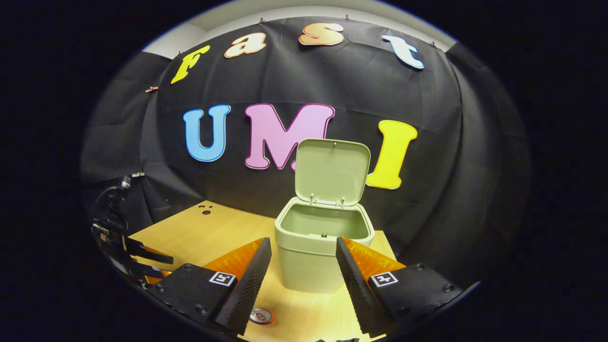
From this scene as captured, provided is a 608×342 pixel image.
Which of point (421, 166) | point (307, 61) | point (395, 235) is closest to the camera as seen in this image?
point (307, 61)

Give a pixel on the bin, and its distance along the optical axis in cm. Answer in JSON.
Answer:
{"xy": [323, 266], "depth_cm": 24.9}

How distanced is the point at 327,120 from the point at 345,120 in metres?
0.066

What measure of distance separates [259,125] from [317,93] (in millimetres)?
259

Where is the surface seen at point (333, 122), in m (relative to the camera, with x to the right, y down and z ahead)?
(0.106, -0.216, 0.500)

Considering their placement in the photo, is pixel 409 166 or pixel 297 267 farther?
pixel 409 166

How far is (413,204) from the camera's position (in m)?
0.556

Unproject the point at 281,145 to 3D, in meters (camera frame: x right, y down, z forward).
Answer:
(-0.081, -0.134, 0.561)

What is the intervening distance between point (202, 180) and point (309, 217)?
26.02 inches

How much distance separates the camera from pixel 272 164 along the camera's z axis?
603 millimetres

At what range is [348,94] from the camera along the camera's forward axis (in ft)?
1.485

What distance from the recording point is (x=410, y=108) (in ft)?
1.361

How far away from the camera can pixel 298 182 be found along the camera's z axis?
0.431 m

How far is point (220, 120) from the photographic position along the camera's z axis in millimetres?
552

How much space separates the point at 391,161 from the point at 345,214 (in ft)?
0.957

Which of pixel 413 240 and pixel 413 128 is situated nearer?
pixel 413 128

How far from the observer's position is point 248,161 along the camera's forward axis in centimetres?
61.5

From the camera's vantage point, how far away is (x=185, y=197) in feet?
2.588
